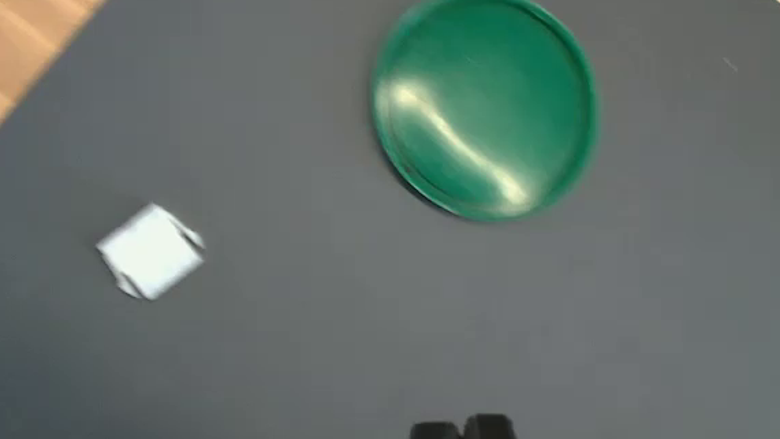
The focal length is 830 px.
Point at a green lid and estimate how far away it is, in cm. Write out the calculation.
Pixel: (485, 103)
Endpoints: (373, 104), (594, 104)
Size in pixels = 594 - 373 = 221 px
Physical size ~ 8.7 cm
Distance = focal length * physical size / size in pixels = 830 * 8.7 / 221 = 32.7 cm
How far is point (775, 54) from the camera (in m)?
0.34
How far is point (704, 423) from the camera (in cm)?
33.0
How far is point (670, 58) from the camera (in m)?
0.34
